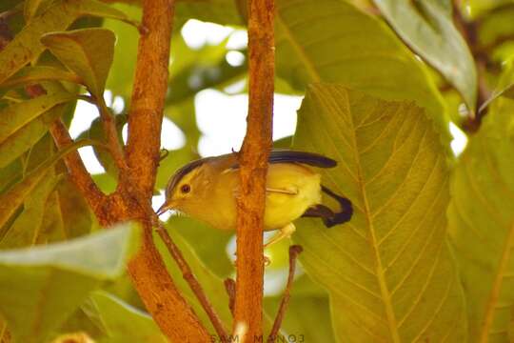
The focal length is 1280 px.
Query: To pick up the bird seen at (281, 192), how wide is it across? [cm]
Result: 4.7 cm
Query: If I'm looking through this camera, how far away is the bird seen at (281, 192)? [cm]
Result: 62.4 cm
